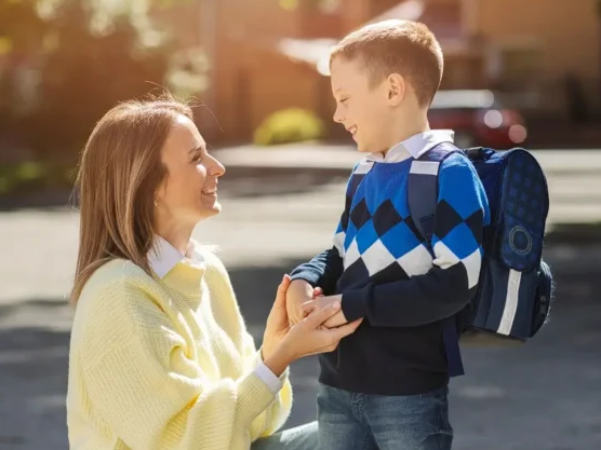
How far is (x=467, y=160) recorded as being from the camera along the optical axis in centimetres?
331

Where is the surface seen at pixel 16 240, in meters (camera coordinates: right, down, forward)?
(-3.31, 0.18, 16.74)

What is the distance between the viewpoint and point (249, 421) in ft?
10.9

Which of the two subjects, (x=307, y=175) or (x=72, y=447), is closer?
(x=72, y=447)

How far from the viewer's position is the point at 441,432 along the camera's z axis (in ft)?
11.0

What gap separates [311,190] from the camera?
25.3 m

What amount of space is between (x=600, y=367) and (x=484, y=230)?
16.0ft

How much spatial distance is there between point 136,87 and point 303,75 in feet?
54.8

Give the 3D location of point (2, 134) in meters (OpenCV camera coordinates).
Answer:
(-7.70, -2.35, 37.16)

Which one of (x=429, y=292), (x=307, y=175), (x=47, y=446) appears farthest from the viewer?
(x=307, y=175)

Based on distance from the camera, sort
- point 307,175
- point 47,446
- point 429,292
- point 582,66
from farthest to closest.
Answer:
point 582,66
point 307,175
point 47,446
point 429,292

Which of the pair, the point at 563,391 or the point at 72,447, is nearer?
the point at 72,447

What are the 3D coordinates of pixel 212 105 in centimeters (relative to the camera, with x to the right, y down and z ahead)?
(-340, -463, 5550)

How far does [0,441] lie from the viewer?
6288 millimetres

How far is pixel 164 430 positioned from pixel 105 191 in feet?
1.94

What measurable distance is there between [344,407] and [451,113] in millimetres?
32655

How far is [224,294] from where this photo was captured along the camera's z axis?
3.83 meters

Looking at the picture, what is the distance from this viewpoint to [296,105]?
5601 centimetres

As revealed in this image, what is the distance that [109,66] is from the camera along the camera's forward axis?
38.7m

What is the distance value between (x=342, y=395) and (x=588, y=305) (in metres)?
7.39

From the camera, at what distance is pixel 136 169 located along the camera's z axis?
3.40 m

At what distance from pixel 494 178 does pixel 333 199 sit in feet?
64.7

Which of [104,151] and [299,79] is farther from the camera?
[299,79]
